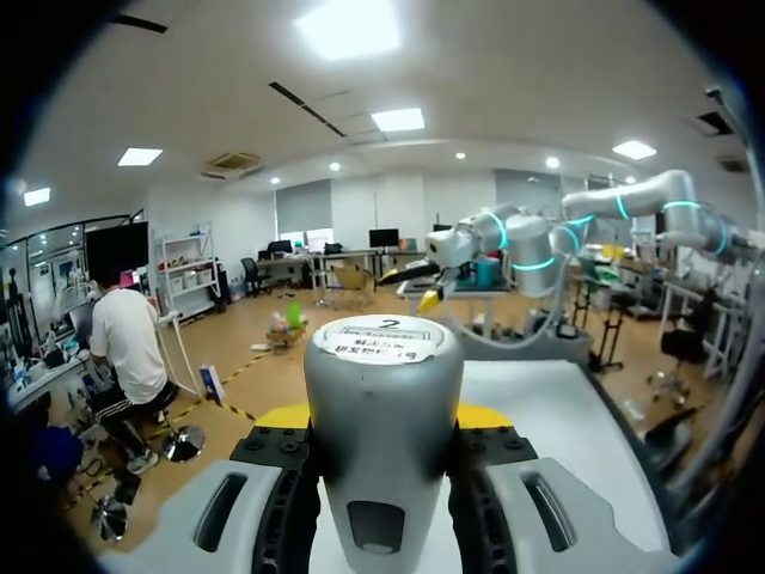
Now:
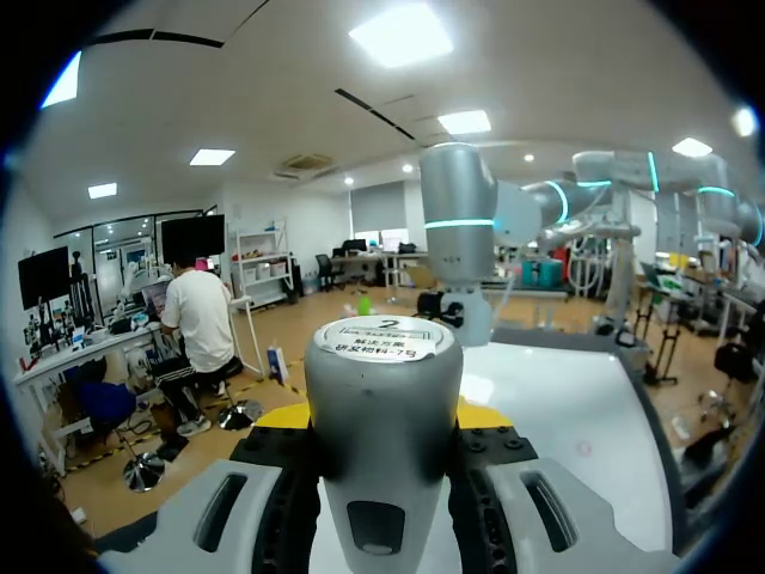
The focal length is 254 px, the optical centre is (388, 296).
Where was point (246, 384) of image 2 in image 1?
[184, 408]
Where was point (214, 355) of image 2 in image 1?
[147, 384]
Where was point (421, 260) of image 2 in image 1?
[347, 260]
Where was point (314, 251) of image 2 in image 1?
[240, 255]
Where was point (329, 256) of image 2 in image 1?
[254, 260]
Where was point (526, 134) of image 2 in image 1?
[459, 133]
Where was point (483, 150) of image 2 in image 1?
[414, 147]
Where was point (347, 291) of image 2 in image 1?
[274, 295]
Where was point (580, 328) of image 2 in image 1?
[517, 322]
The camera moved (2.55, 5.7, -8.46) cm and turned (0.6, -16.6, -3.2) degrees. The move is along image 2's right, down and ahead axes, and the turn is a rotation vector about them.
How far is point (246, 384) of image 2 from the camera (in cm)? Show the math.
Same point in image 1: (184, 408)
Lens distortion: too large to triangulate
Depth ≈ 185.5 cm
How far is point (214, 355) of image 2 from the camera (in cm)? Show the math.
Same point in image 1: (147, 384)
Lens distortion: too large to triangulate
Depth ≈ 118.6 cm
